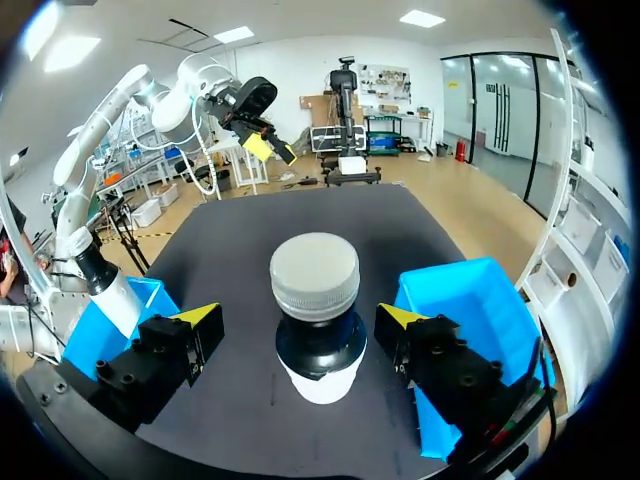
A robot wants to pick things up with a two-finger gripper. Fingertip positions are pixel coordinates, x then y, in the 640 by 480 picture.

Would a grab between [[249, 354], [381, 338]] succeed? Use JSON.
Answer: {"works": false, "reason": "slips"}

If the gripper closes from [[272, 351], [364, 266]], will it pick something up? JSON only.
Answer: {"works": true}

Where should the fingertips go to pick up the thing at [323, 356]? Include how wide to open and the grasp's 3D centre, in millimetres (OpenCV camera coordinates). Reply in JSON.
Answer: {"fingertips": [[258, 314], [378, 300]], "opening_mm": 62, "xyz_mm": [5, 38, 102]}

